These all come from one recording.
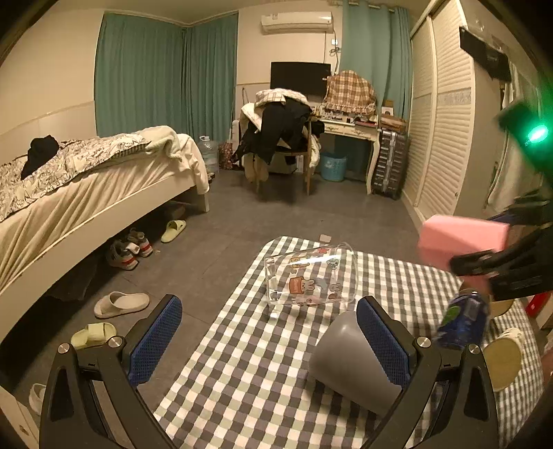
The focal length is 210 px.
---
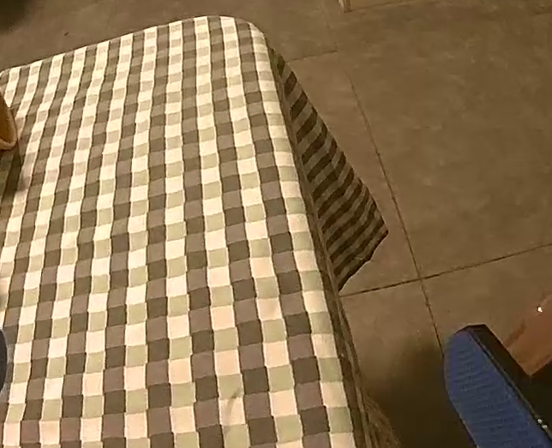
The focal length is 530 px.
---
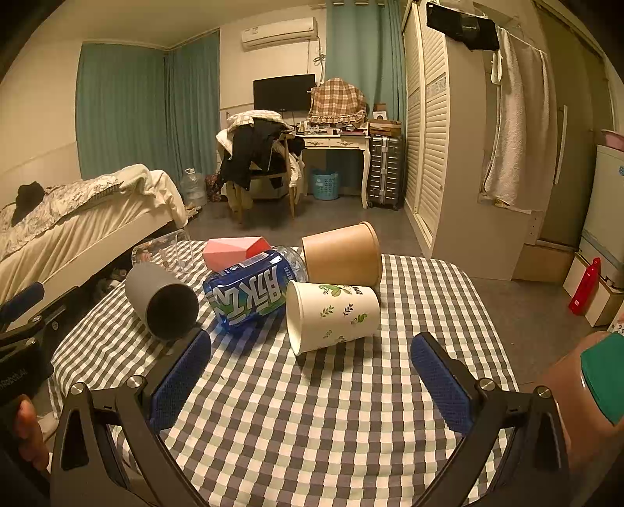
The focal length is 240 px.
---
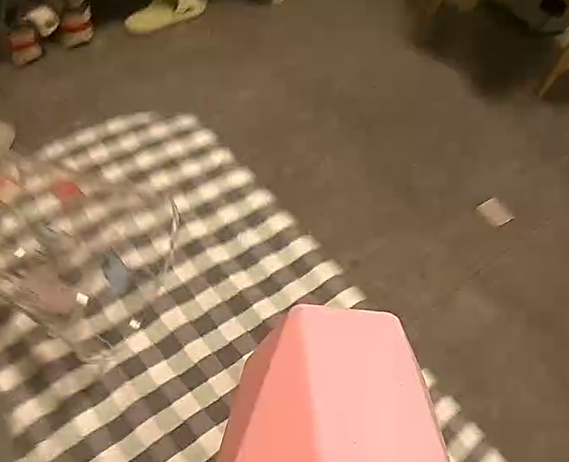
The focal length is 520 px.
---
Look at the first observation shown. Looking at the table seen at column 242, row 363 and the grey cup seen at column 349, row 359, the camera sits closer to the grey cup.
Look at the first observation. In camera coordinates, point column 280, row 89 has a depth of 1.30 m.
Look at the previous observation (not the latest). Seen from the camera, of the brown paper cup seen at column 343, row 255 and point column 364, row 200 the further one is point column 364, row 200.
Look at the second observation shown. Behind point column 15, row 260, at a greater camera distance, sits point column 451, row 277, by 0.51 m.
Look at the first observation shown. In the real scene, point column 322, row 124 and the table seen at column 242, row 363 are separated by 1.90 m, point to point.
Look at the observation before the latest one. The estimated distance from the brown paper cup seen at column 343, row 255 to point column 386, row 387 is 0.15 m.
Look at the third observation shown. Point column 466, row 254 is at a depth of 1.13 m.
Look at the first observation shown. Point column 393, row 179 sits 1.88 m from the camera.
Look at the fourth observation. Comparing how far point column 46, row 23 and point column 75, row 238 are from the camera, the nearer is point column 75, row 238.
